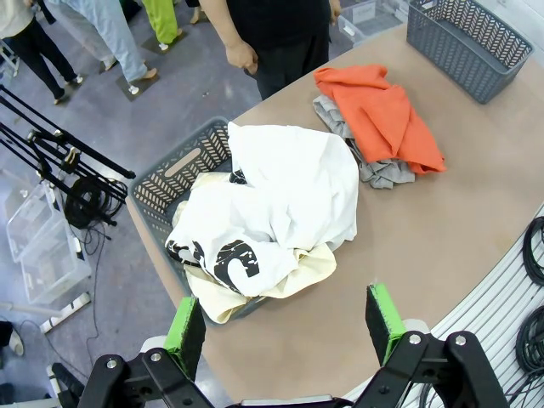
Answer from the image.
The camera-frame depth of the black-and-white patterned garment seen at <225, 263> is 16 inches.
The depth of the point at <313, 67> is 41 inches.
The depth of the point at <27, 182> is 78 inches.
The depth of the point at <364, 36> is 67 inches.
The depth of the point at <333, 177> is 18 inches.
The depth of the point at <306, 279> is 16 inches.
